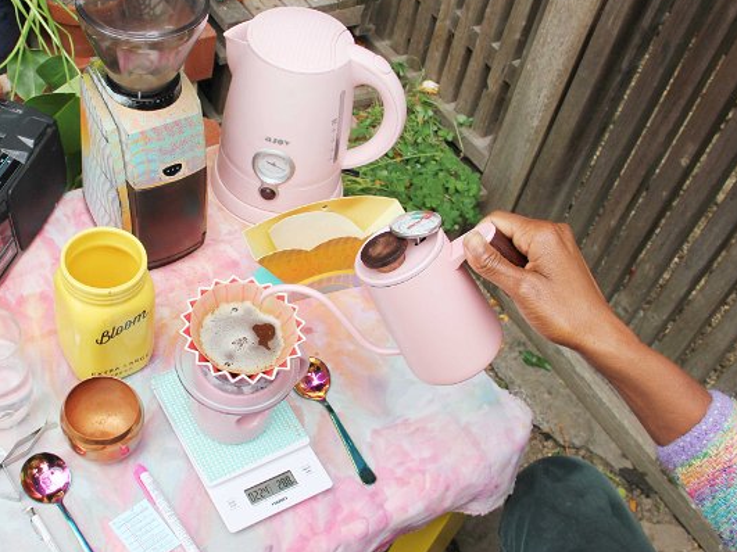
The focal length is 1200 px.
Question: Find the distance between the iridescent spoon located at (53, 491) and the camera.
A) 2.171m
B) 1.144m
Answer: B) 1.144m

Question: The digital kitchen scale located at (244, 463) is how far from the camera?
A) 2.140m
B) 1.171m
C) 3.911m
Answer: B) 1.171m

Question: Depth of the pink gooseneck kettle located at (425, 298) from the viewer?
A) 4.623m
B) 2.268m
C) 0.546m
D) 1.112m
Answer: D) 1.112m

